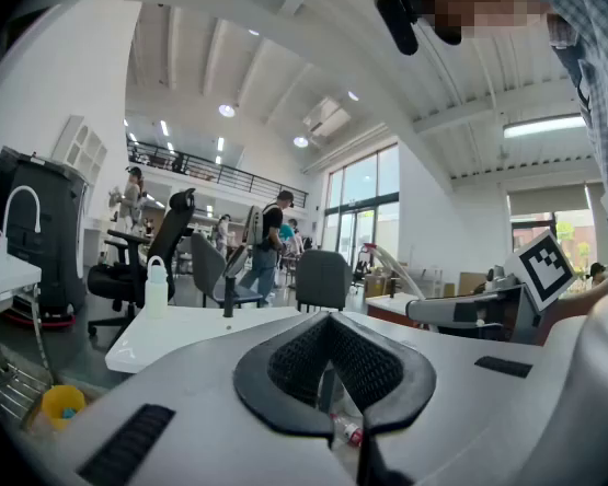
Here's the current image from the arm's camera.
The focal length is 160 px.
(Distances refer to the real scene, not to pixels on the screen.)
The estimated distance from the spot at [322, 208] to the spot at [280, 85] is 4.30 m.
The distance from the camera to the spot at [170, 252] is 0.94 m.
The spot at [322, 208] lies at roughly 5.93 m from the camera.
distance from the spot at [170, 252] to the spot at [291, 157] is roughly 6.29 m
